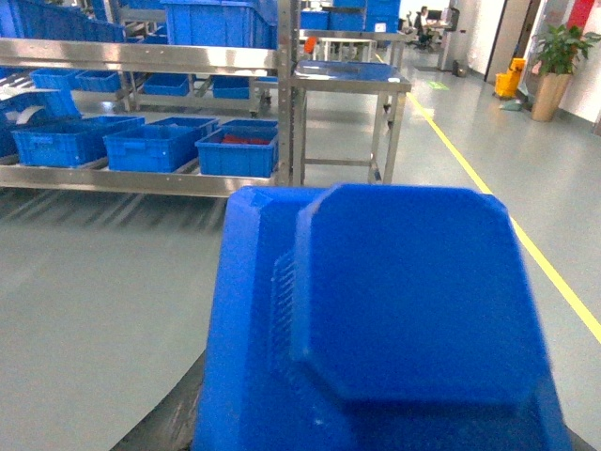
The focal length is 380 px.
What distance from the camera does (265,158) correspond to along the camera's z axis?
5.743 ft

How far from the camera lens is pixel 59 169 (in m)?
1.79

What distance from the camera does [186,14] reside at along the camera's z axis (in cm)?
143.8

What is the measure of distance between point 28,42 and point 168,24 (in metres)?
0.56

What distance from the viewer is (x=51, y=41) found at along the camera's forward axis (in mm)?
1489

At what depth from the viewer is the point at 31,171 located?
1797 mm

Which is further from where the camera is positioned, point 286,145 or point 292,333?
point 286,145

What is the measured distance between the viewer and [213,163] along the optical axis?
177.3 cm

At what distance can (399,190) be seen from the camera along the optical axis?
67 mm

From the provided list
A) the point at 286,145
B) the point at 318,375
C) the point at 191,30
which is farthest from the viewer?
the point at 286,145

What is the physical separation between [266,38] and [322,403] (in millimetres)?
2007

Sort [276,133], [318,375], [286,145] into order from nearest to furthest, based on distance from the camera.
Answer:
1. [318,375]
2. [286,145]
3. [276,133]

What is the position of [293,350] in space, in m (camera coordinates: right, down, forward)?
(-0.002, 0.017, 0.058)

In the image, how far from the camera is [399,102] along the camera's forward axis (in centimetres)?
174.5

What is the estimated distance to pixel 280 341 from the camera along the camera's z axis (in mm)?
64

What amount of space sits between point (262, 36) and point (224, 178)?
65.0 centimetres

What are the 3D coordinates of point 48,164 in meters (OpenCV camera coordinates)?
(-1.289, -0.352, 1.881)

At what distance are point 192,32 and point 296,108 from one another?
0.55 metres

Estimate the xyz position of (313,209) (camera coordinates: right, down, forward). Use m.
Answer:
(0.001, -0.004, 0.062)

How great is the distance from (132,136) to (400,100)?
54.53 inches

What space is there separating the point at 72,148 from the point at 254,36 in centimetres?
104.1

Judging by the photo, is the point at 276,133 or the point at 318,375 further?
the point at 276,133
